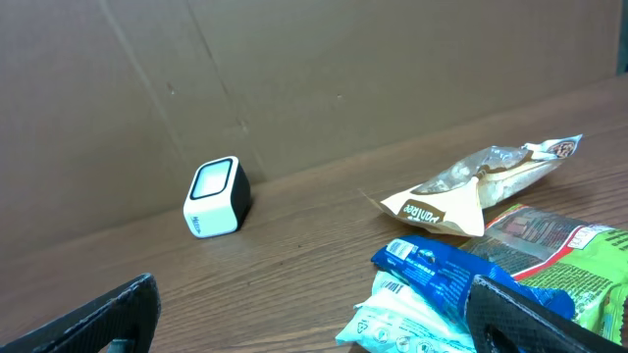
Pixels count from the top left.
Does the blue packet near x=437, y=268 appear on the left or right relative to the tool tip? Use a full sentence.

Horizontally, the blue packet near x=437, y=268 is offset from the gripper to the right.

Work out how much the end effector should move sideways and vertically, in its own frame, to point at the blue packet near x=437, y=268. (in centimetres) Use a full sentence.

The gripper should go 10.0 centimetres to the right and 10.2 centimetres down.

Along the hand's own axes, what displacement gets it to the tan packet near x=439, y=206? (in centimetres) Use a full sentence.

It's 13.4 centimetres to the right, 9.9 centimetres down and 22.2 centimetres forward.

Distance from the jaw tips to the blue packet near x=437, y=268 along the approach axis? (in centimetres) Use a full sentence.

The approach-axis offset between the TCP and the blue packet near x=437, y=268 is 12.9 centimetres.

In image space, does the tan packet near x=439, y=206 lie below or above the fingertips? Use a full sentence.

The tan packet near x=439, y=206 appears above the fingertips in the shot.

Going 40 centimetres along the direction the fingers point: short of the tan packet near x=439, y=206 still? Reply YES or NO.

NO.

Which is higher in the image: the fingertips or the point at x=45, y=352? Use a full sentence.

The fingertips are higher in the image.

